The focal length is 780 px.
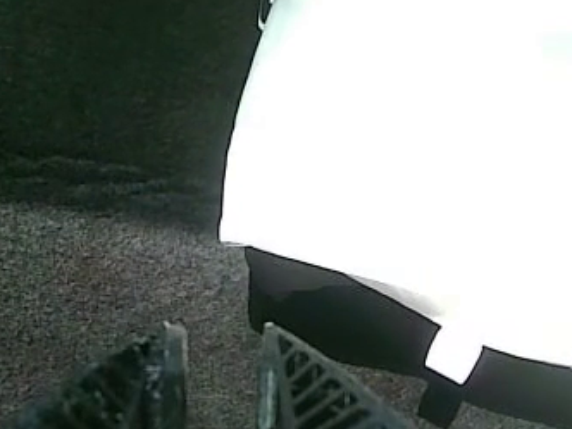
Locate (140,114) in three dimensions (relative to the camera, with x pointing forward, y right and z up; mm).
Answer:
(291, -55, 38)

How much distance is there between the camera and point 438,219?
0.804 ft

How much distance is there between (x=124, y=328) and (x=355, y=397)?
0.614ft

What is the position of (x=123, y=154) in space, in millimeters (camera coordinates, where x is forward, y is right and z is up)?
(289, -61, 23)

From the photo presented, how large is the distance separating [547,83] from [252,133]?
0.295ft

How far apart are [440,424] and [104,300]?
0.454ft

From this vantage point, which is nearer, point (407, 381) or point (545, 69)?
point (545, 69)

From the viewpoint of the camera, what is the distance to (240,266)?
29.8cm

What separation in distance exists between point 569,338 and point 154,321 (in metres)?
0.142

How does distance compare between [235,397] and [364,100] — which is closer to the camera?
[364,100]

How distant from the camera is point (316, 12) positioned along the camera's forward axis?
24.0 centimetres

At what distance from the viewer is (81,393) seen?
0.113 m

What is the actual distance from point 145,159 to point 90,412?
0.621ft

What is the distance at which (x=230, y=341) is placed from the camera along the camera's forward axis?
29.7cm

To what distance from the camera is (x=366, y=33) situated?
241 mm

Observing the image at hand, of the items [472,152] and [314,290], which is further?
[314,290]

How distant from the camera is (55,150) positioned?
285mm

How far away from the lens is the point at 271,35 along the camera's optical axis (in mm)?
244

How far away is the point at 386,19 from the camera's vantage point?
0.793ft

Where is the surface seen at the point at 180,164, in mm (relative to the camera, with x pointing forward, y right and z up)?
(293, -40, 19)

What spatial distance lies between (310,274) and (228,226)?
76mm
